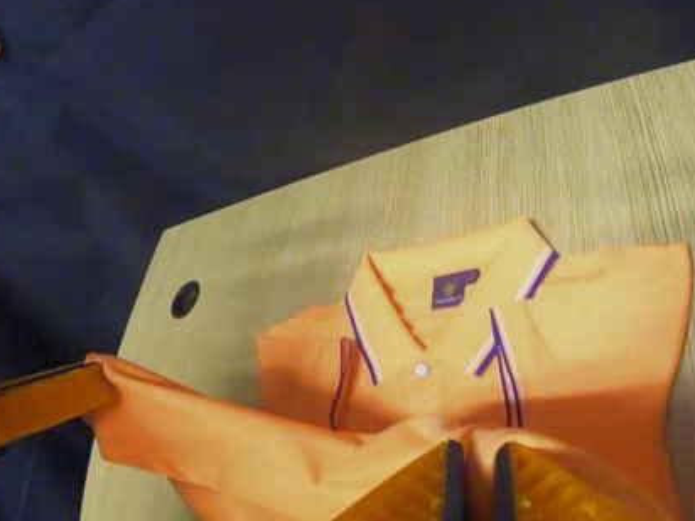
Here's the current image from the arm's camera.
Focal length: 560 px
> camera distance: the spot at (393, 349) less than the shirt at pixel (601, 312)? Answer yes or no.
No.
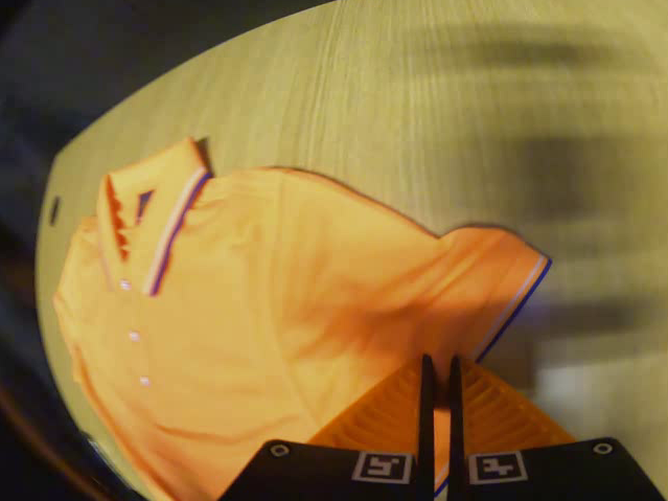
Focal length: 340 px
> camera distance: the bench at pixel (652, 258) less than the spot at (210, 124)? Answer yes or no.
Yes.
